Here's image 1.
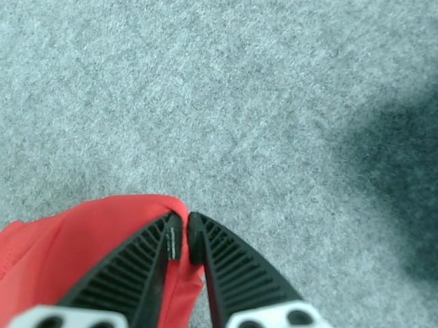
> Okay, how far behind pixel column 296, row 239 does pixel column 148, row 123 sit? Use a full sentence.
The camera's distance to pixel column 148, row 123 is greater than its distance to pixel column 296, row 239 by 3.6 centimetres.
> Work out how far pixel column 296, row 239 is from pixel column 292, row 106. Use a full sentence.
Pixel column 292, row 106 lies at a distance from pixel column 296, row 239 of about 7.6 centimetres.
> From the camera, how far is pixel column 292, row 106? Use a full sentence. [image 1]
The range from the camera to pixel column 292, row 106 is 18.1 centimetres.
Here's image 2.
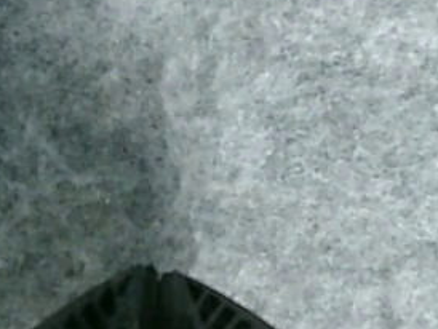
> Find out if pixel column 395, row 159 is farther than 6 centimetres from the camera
yep
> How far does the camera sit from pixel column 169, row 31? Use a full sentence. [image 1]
Seen from the camera, pixel column 169, row 31 lies at a depth of 21.3 centimetres.
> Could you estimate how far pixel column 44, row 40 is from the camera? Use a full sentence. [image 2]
Pixel column 44, row 40 has a depth from the camera of 14.4 centimetres.
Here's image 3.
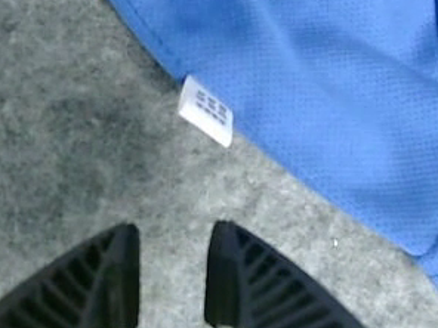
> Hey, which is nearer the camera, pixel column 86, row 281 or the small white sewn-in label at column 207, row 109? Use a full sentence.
Of pixel column 86, row 281 and the small white sewn-in label at column 207, row 109, the shallower in depth is pixel column 86, row 281.
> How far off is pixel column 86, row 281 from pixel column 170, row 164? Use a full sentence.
The real-world distance between pixel column 170, row 164 and pixel column 86, row 281 is approximately 6.5 centimetres.
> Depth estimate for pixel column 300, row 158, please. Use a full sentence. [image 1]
By my estimate, pixel column 300, row 158 is 17.3 centimetres from the camera.
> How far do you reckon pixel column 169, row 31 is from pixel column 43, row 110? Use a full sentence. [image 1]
The straight-line distance between pixel column 169, row 31 and pixel column 43, row 110 is 10.7 centimetres.
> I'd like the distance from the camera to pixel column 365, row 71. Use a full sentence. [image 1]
The depth of pixel column 365, row 71 is 17.5 centimetres.
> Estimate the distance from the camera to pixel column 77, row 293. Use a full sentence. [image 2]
From the lens, pixel column 77, row 293 is about 14.1 centimetres away.
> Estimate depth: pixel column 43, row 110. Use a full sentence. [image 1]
The camera depth at pixel column 43, row 110 is 22.3 centimetres.
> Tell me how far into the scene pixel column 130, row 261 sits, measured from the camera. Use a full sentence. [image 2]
By my estimate, pixel column 130, row 261 is 14.0 centimetres from the camera.
